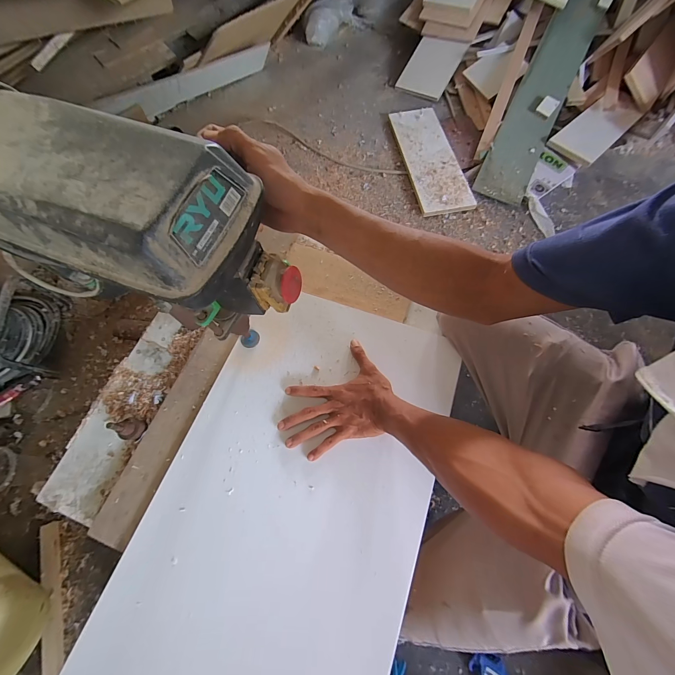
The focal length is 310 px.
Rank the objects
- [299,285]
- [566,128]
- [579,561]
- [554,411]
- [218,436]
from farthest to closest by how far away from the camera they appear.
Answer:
[566,128]
[218,436]
[554,411]
[299,285]
[579,561]

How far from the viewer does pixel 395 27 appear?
1.294 metres

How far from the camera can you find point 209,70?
1106 millimetres

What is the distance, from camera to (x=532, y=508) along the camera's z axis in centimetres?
23.6

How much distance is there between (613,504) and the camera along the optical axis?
0.209 meters

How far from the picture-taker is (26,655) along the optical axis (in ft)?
1.753

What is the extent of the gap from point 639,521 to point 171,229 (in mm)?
378

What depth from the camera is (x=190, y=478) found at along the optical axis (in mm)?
478

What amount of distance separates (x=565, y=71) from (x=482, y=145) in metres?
0.398

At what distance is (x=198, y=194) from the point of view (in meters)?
0.246

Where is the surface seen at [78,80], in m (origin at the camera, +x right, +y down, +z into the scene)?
(-0.834, -0.827, 0.984)

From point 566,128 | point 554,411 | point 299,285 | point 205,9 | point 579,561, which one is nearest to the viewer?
point 579,561

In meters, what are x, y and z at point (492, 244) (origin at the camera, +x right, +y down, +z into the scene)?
(0.465, -0.279, 0.918)

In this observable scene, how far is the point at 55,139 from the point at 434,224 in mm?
902

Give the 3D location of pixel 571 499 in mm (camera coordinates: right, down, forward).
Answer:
(169, 117, 222)

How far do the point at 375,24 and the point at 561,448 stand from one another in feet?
5.798

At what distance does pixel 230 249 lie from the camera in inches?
10.59

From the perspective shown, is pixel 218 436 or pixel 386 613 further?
pixel 386 613

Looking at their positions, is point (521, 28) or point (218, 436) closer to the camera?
point (218, 436)

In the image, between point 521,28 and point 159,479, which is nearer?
point 159,479

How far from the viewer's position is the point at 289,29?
1251 mm

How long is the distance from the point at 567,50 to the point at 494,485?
1.472 meters

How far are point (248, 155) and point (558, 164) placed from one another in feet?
3.612
